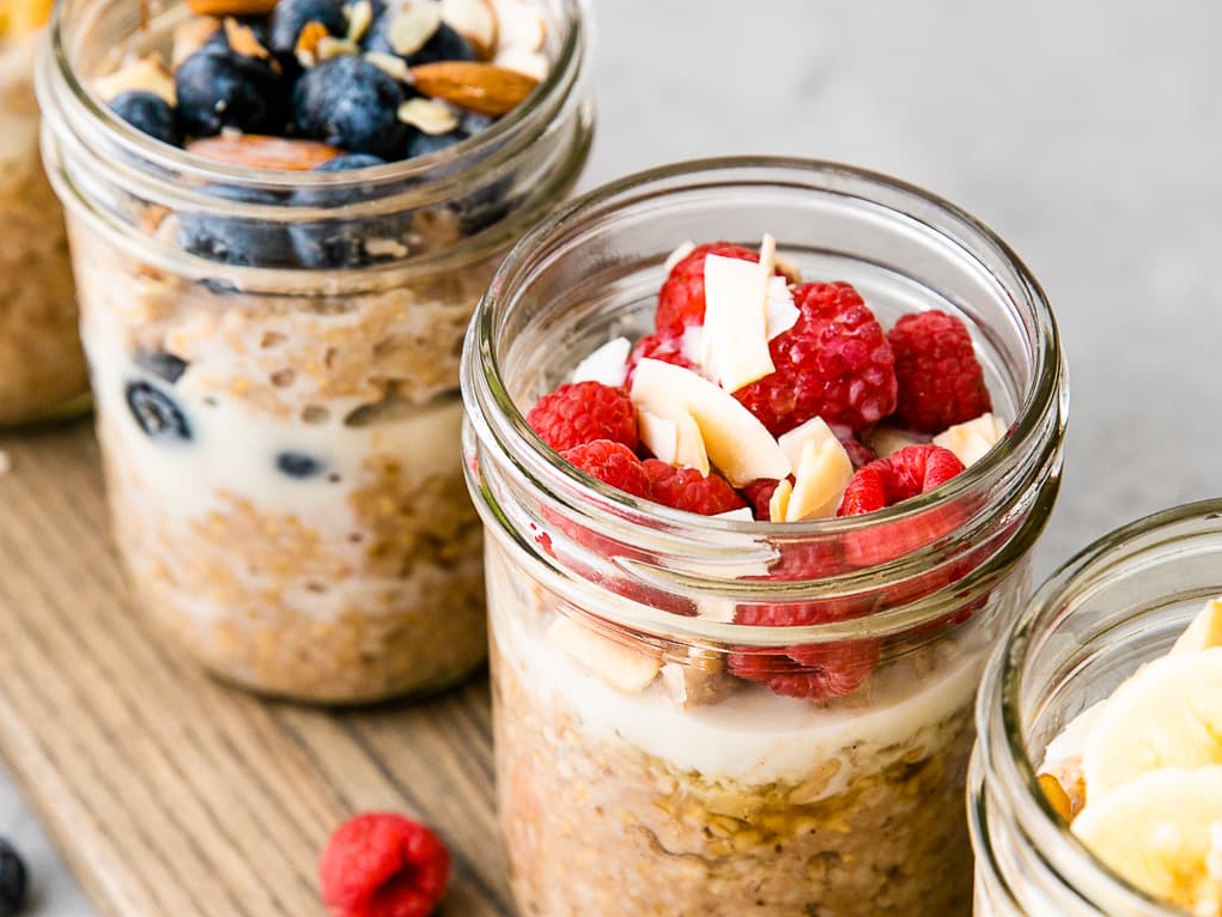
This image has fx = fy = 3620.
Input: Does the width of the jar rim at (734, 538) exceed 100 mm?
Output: No
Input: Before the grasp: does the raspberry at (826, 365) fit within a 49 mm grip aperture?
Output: Yes
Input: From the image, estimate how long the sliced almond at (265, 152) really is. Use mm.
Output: Around 21 mm
